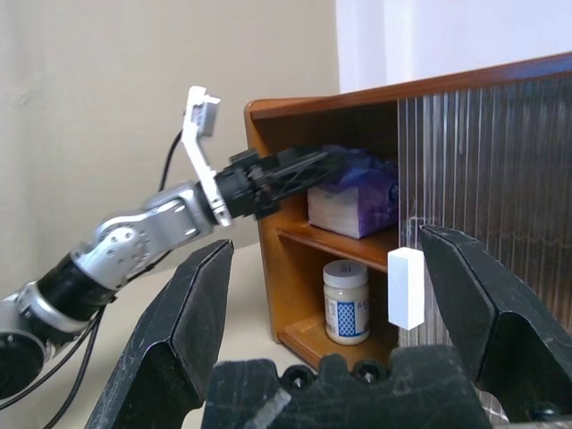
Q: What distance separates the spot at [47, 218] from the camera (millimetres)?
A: 666
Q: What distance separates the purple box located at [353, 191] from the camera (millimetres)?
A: 353
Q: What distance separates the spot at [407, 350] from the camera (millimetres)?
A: 62
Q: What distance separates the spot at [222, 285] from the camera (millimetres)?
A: 100
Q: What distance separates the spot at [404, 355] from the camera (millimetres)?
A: 62
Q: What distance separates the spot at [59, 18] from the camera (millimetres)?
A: 622
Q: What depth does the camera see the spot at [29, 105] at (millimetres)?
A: 623
